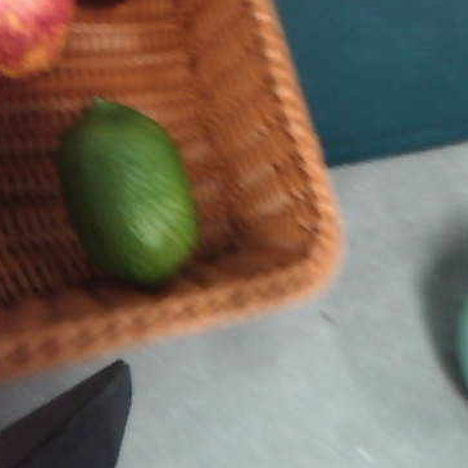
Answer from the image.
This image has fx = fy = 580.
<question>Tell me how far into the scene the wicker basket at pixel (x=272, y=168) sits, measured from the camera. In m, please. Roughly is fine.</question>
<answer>~0.29 m.</answer>
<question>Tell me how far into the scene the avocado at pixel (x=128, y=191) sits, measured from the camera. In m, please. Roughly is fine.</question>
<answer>~0.24 m.</answer>
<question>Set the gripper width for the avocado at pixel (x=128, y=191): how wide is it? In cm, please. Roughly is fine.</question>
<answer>~5 cm.</answer>
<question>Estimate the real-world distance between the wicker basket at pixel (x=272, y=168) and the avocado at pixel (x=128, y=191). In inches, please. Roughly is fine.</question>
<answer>~3 in.</answer>
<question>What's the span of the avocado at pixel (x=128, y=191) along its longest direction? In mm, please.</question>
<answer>~89 mm.</answer>
